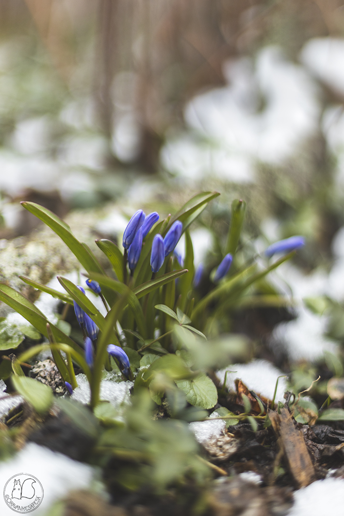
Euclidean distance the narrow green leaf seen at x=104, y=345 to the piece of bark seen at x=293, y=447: 4.7 in
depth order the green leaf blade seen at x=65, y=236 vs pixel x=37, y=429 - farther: the green leaf blade seen at x=65, y=236
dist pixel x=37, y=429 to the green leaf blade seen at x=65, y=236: 4.2 in
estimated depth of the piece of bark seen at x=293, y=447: 9.3 in
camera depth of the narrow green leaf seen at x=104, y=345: 8.1 in
